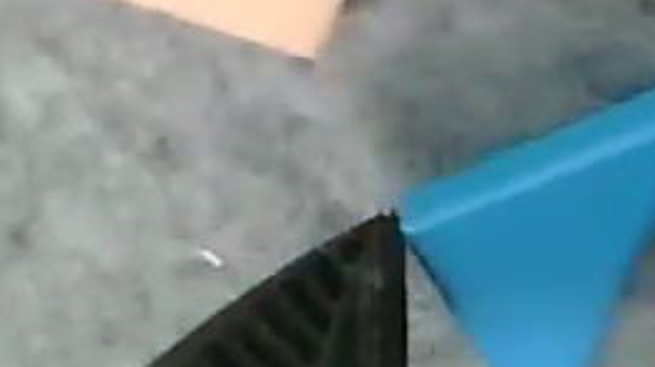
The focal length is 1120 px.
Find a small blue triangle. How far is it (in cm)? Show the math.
Pixel: (556, 224)
Opposite edges: (458, 173), (634, 264)
Apparent size = sqrt((634 - 458)**2 + (264 - 173)**2) = 198 px
Actual size ~ 2.1 cm
Depth = focal length * actual size / apparent size = 1120 * 2.1 / 198 = 11.9 cm
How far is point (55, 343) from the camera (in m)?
0.13
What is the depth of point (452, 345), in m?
0.13
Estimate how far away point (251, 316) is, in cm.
10.5
